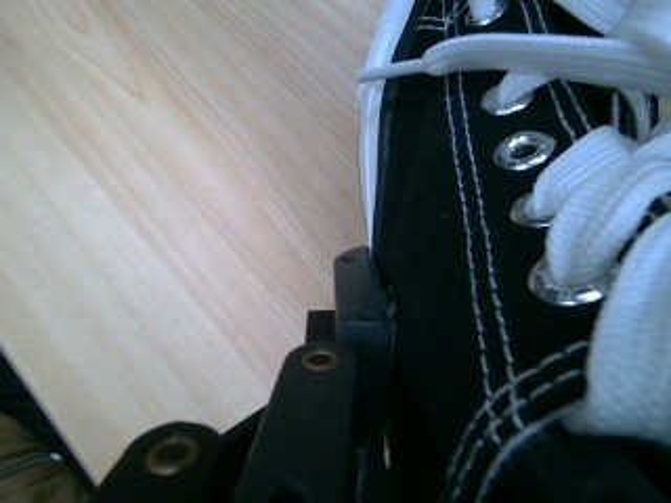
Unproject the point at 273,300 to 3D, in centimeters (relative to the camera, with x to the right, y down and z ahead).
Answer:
(-2.6, 2.1, 19.3)

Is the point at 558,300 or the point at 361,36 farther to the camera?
the point at 361,36

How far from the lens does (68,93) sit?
0.22 m

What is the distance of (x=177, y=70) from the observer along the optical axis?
0.706 feet

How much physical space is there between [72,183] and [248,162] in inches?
3.40

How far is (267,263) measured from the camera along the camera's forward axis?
0.20 meters

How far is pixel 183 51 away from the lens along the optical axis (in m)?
0.22

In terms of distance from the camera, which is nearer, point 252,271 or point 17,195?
point 252,271

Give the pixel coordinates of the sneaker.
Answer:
(435, 210)

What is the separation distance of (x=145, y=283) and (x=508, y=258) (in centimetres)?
17.0

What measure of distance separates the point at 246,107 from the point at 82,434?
0.16 metres

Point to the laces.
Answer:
(634, 189)

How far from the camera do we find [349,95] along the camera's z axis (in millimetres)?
201

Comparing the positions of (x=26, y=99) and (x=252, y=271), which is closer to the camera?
(x=252, y=271)

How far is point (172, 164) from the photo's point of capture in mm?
209

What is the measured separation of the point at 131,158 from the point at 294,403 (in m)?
0.19

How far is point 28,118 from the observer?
0.22m

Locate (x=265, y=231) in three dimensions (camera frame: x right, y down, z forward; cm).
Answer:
(-3.0, -0.9, 19.8)

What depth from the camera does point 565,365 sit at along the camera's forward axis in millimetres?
62
